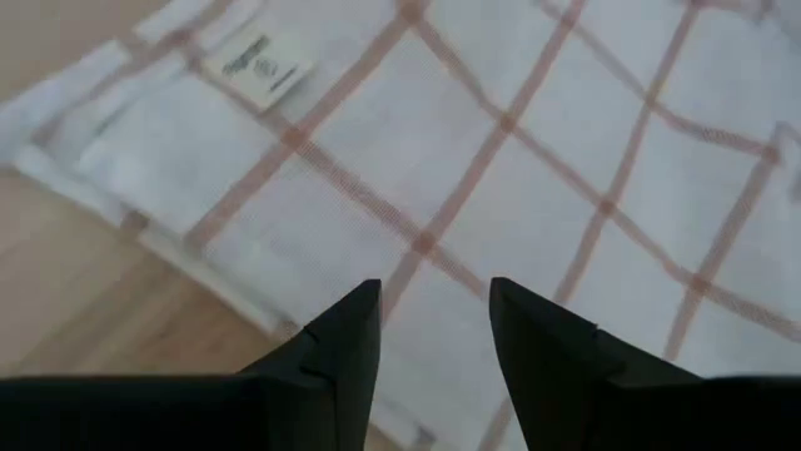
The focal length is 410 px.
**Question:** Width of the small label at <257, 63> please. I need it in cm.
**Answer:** The physical width of the small label at <257, 63> comes out to 2.8 centimeters.

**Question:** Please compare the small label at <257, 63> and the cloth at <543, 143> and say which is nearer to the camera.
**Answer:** In the comparison between the small label at <257, 63> and the cloth at <543, 143>, the closer to the camera is the small label.

